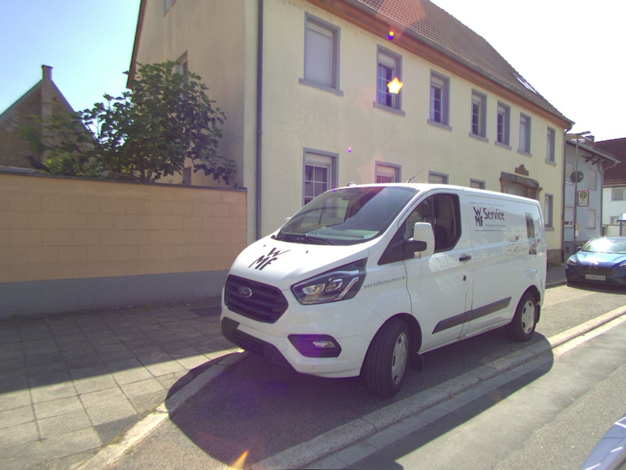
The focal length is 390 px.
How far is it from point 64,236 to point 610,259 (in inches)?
507

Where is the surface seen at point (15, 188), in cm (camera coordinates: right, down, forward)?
(-424, -63, 555)

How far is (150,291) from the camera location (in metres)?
6.73

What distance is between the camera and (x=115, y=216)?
20.9 ft

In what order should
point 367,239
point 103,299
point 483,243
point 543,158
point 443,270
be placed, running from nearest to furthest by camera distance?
point 367,239 < point 443,270 < point 483,243 < point 103,299 < point 543,158

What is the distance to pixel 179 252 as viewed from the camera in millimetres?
7045

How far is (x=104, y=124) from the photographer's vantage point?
6497 millimetres

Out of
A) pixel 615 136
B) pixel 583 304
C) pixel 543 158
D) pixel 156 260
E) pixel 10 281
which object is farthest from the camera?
pixel 615 136

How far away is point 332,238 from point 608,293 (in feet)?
30.4

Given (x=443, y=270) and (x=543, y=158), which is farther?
(x=543, y=158)

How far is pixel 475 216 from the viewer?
4.36 m

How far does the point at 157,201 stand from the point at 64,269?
172 cm

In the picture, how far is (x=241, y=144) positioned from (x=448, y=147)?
291 inches

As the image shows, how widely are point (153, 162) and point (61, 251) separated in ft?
6.31

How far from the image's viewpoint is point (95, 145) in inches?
276

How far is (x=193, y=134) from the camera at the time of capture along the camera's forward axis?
717 cm

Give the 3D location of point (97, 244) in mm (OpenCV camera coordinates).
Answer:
(-3428, 154, 6203)

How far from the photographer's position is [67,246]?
5968 mm

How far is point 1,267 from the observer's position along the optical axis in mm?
5489

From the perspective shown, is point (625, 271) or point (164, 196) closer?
point (164, 196)

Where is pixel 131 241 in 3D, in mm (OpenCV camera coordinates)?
(-3041, 94, 6546)

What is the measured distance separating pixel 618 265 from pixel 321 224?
997 centimetres

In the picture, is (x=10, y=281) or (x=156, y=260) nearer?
(x=10, y=281)
